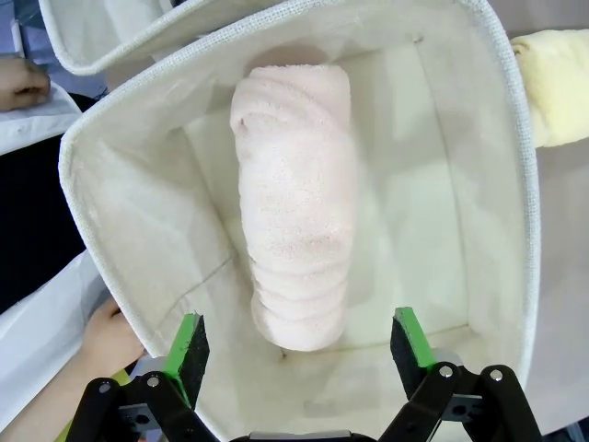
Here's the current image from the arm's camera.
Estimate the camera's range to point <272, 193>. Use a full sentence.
In this image, the depth of point <272, 193> is roughly 20.0 cm.
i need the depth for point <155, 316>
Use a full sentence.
From the lens, point <155, 316> is about 20.3 cm away.
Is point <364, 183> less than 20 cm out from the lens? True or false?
false
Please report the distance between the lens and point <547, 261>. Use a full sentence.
The range from the camera to point <547, 261> is 25.0 cm.
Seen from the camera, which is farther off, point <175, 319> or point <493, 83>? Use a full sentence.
When point <175, 319> and point <493, 83> are compared by camera distance, the farther is point <175, 319>.
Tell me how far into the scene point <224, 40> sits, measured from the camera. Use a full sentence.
Point <224, 40> is at a depth of 12.2 cm.
